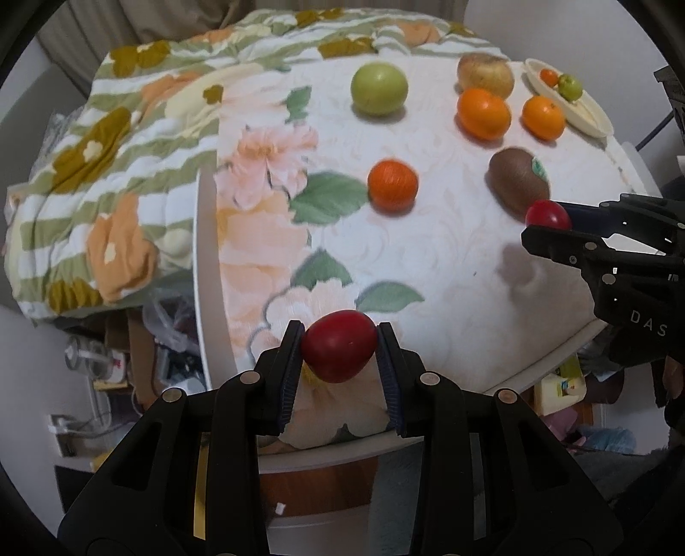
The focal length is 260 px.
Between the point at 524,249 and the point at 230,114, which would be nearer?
the point at 524,249

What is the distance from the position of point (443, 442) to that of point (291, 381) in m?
0.056

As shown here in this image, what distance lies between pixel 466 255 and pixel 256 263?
0.147 m

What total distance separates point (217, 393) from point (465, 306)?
0.153 metres

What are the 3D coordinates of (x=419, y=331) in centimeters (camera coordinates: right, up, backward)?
(4.9, -4.3, -15.6)

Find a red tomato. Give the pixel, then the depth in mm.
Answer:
(338, 350), 99 mm

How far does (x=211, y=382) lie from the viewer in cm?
10.8

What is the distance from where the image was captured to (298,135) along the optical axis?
21.6cm

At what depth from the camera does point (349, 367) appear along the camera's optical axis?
0.101 meters

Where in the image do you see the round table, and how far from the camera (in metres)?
[428,265], 0.171 metres

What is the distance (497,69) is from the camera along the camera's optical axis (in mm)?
191

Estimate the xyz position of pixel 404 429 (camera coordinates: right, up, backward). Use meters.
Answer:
(0.018, -0.048, -0.063)

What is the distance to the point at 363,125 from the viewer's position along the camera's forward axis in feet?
0.723

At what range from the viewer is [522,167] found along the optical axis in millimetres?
158

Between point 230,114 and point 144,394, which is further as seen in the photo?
point 144,394

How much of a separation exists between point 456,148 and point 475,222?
80 millimetres

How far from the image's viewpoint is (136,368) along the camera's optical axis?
547 millimetres

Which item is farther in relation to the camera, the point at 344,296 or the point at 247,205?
the point at 247,205

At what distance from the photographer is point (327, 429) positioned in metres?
0.121
